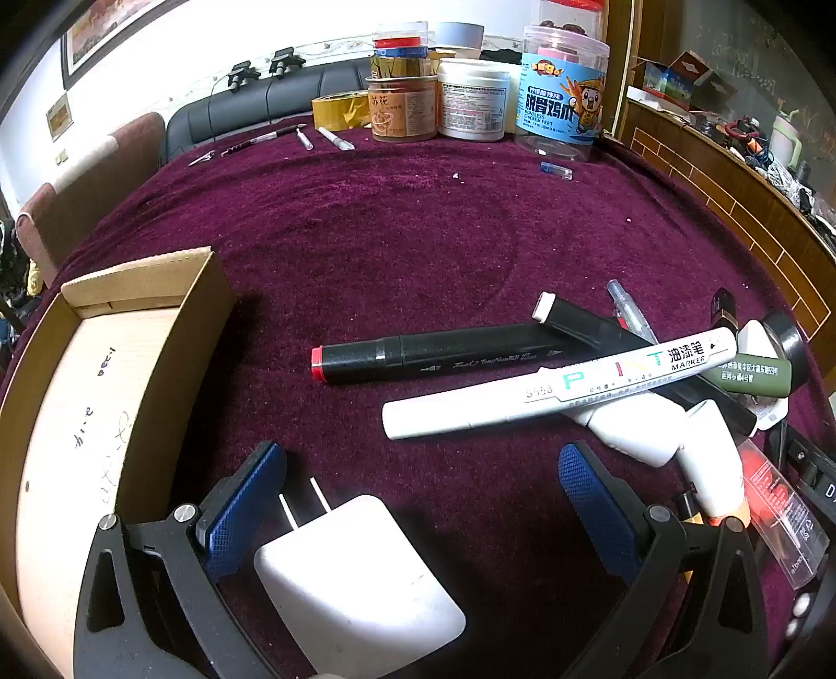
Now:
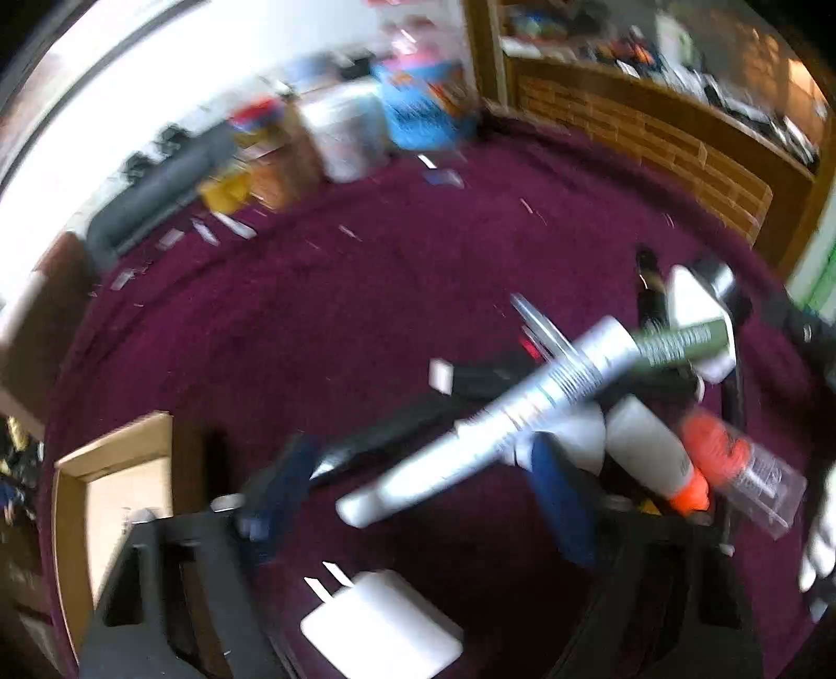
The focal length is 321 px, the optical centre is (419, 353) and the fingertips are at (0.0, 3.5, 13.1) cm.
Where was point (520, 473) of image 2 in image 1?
[587, 438]
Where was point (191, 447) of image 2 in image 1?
[219, 296]
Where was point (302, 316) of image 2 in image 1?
[387, 223]
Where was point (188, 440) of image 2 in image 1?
[220, 284]
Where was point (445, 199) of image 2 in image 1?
[554, 183]
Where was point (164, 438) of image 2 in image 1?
[191, 281]
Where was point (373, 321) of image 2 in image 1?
[458, 250]
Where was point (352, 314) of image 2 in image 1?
[438, 237]
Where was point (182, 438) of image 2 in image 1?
[213, 282]
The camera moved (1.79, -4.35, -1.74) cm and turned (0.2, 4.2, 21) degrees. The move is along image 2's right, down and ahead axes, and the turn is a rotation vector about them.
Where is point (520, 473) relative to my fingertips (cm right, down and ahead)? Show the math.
Same point in image 1: (587, 438)
Lens distortion: too large to triangulate
Depth: about 13.6 cm
Right of the camera: about 4.6 cm
Down from the camera: about 5.6 cm
From the fingertips = (right, down, depth) - fingertips = (4.6, 5.6, 13.6) - (0.0, 3.5, 13.1) = (4.6, 2.1, 0.5) cm
Would the fingertips close on that exact spot? no
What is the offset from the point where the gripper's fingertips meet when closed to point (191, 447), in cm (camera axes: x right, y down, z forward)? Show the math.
Same point in image 1: (219, 296)
Lens distortion: too large to triangulate
Depth: about 15.1 cm
Right of the camera: about -13.7 cm
Down from the camera: about 5.7 cm
From the fingertips = (right, down, depth) - fingertips = (-13.7, 5.7, 15.1) - (0.0, 3.5, 13.1) = (-13.7, 2.2, 2.0) cm
Would the fingertips close on that exact spot? no
